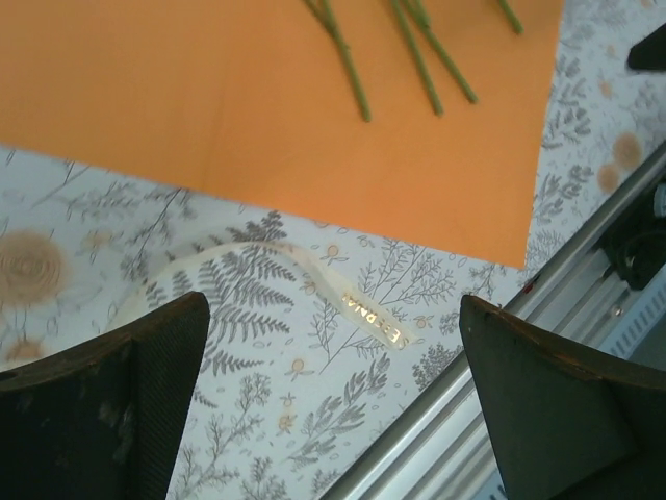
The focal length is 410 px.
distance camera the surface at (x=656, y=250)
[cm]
From the lens, the surface at (x=656, y=250) is about 41.0cm away.
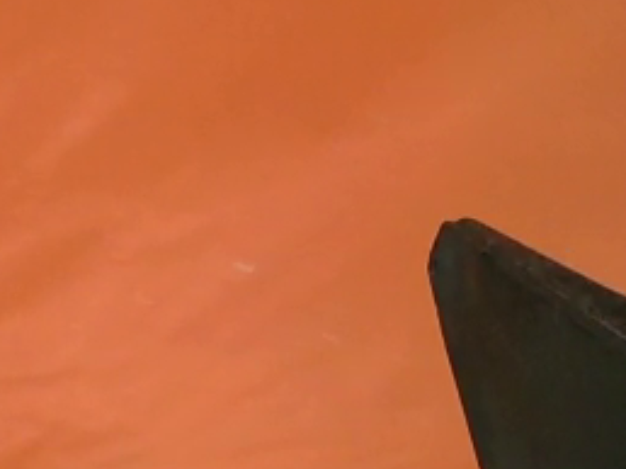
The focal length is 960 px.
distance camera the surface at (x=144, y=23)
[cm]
From the lens, the surface at (x=144, y=23) is about 27.5cm away.
